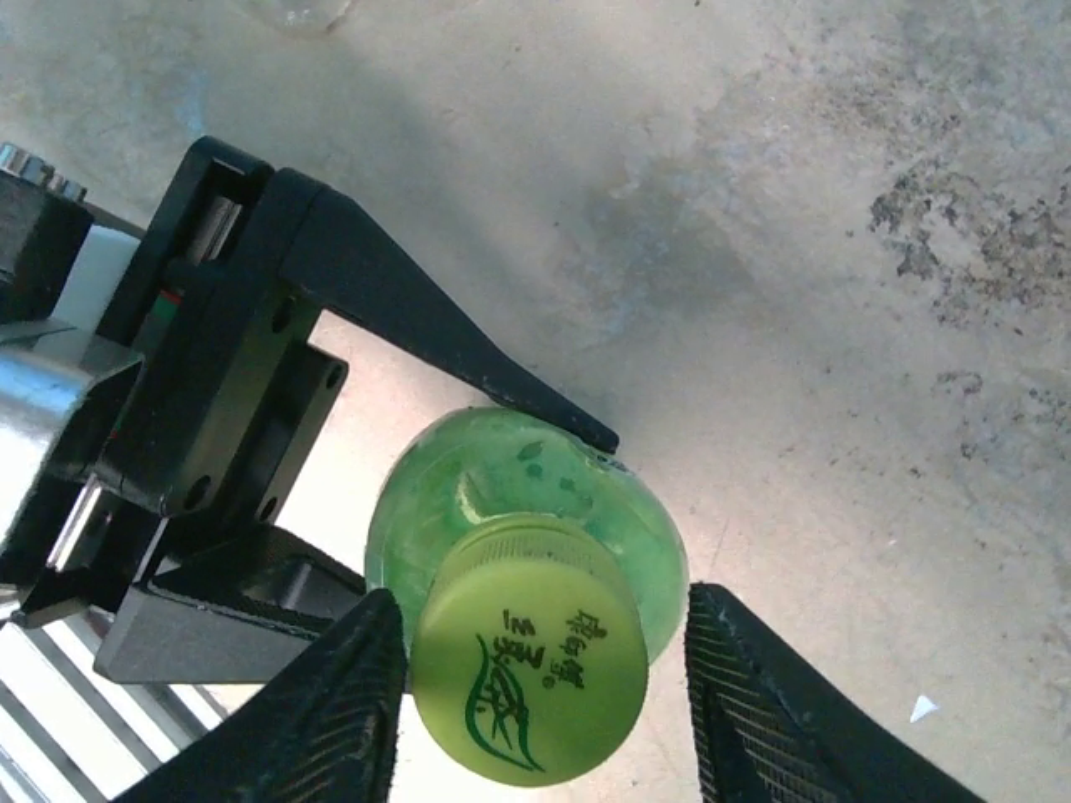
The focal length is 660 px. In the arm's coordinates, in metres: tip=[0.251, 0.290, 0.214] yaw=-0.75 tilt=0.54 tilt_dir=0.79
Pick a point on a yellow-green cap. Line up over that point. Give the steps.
Yellow-green cap: at (529, 653)
Where the gripper would land: (545, 621)
Gap right in the image ≈ -0.002 m
Gap up in the image ≈ -0.001 m
Image right, in the arm's axes = (cos(yaw), sin(yaw)) = (cos(-0.75), sin(-0.75)) = (0.732, -0.682)
Image up, in the arm's axes = (-sin(yaw), cos(yaw)) = (0.682, 0.732)
Move = gap right × image right + gap up × image up = -0.002 × (0.732, -0.682) + (-0.001) × (0.682, 0.732) = (-0.002, 0.001) m
Goal = tip + move = (0.251, 0.290) + (-0.002, 0.001) = (0.249, 0.291) m
Length of the move = √((-0.002)² + 0.001²) = 0.002 m
Lined up already (within 0.02 m)? 0.002 < 0.02, so yes
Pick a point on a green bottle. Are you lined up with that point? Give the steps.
Green bottle: at (532, 564)
Where the gripper would land: (545, 621)
Gap right in the image ≈ -0.002 m
Gap up in the image ≈ 0.011 m
Image right, in the arm's axes = (cos(yaw), sin(yaw)) = (cos(-0.75), sin(-0.75)) = (0.732, -0.682)
Image up, in the arm's axes = (-sin(yaw), cos(yaw)) = (0.682, 0.732)
Move = gap right × image right + gap up × image up = -0.002 × (0.732, -0.682) + 0.011 × (0.682, 0.732) = (0.006, 0.009) m
Goal = tip + move = (0.251, 0.290) + (0.006, 0.009) = (0.257, 0.299) m
Length of the move = √(0.006² + 0.009²) = 0.011 m
Lined up (within 0.02 m)? 0.011 < 0.02, so yes
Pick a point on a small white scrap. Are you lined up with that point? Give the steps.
Small white scrap: at (924, 706)
Where the gripper would land: (545, 621)
Gap right in the image ≈ 0.173 m
Gap up in the image ≈ -0.100 m
Image right, in the arm's axes = (cos(yaw), sin(yaw)) = (cos(-0.75), sin(-0.75)) = (0.732, -0.682)
Image up, in the arm's axes = (-sin(yaw), cos(yaw)) = (0.682, 0.732)
Move = gap right × image right + gap up × image up = 0.173 × (0.732, -0.682) + (-0.100) × (0.682, 0.732) = (0.058, -0.191) m
Goal = tip + move = (0.251, 0.290) + (0.058, -0.191) = (0.309, 0.099) m
Length of the move = √(0.058² + (-0.191)²) = 0.200 m
Lined up (within 0.02 m)? 0.200 ≥ 0.02, so no
